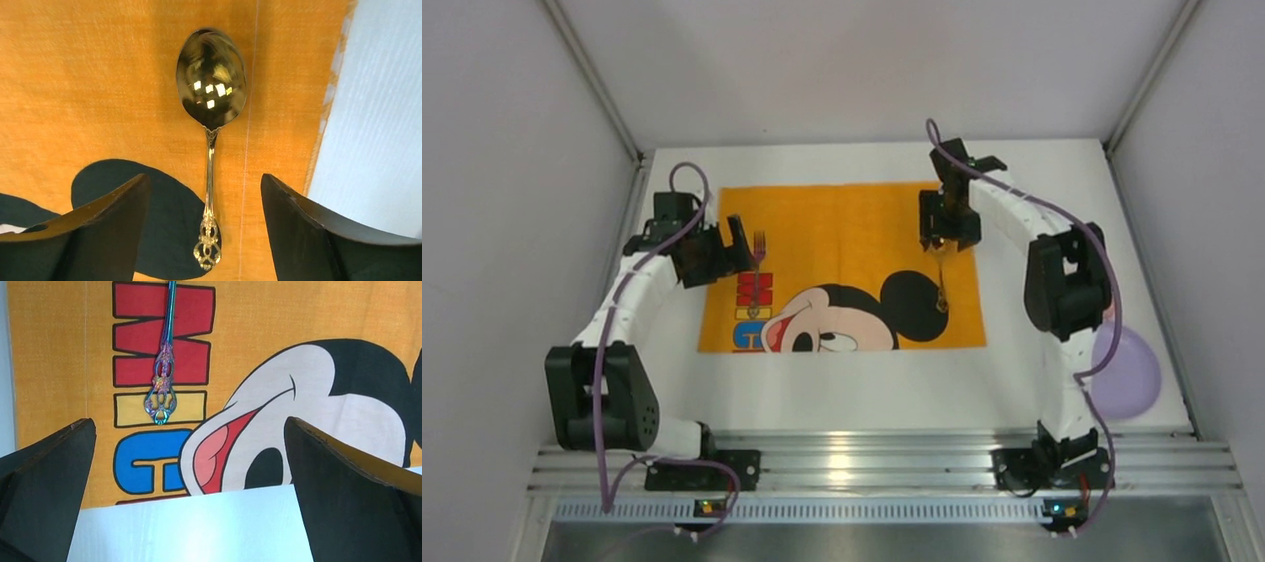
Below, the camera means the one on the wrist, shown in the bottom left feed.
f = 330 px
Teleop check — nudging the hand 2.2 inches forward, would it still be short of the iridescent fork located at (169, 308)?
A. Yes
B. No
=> A. Yes
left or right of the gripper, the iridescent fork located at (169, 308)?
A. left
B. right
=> A. left
